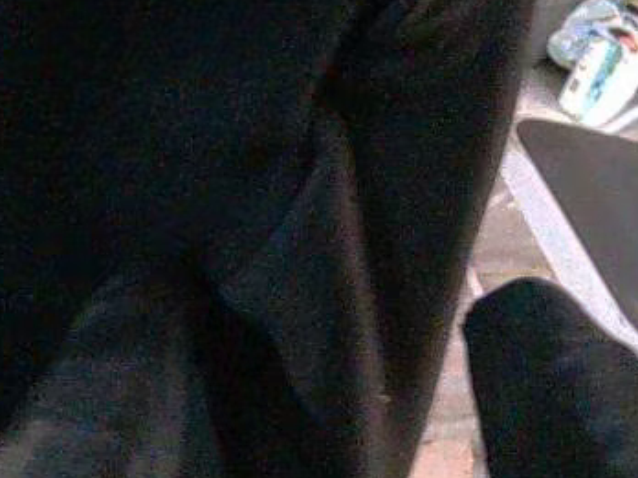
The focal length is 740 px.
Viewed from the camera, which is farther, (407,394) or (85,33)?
(407,394)

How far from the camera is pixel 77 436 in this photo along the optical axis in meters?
0.061

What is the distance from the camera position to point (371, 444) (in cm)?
10.3

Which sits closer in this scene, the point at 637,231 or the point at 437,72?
the point at 437,72

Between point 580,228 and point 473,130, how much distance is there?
78.3 centimetres

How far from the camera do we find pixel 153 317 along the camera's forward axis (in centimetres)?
8.1

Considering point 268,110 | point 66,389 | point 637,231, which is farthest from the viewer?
point 637,231

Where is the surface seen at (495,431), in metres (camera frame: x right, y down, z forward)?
(0.021, 0.023, 0.089)

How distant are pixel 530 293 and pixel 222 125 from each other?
0.137 ft

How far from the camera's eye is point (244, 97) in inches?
3.40

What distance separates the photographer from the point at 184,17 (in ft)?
0.273

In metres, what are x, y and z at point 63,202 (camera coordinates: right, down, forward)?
(-0.033, -0.005, 0.093)

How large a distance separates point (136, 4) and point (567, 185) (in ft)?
2.768

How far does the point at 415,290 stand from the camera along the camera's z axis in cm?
10.2

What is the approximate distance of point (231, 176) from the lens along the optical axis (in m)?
0.092

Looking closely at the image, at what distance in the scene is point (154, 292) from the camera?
85 millimetres
